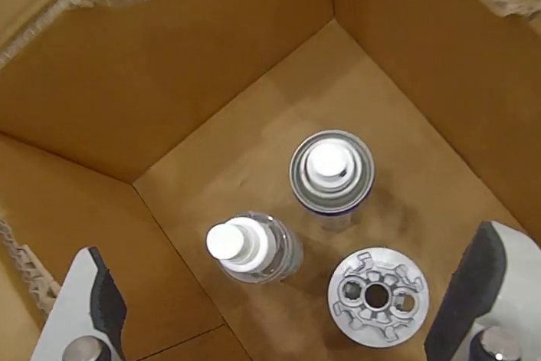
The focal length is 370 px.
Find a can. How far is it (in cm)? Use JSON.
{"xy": [332, 169], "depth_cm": 18.6}
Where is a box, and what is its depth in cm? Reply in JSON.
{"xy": [131, 9], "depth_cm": 18.5}
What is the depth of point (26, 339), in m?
0.139
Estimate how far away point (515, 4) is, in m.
0.143
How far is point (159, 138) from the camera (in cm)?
28.4
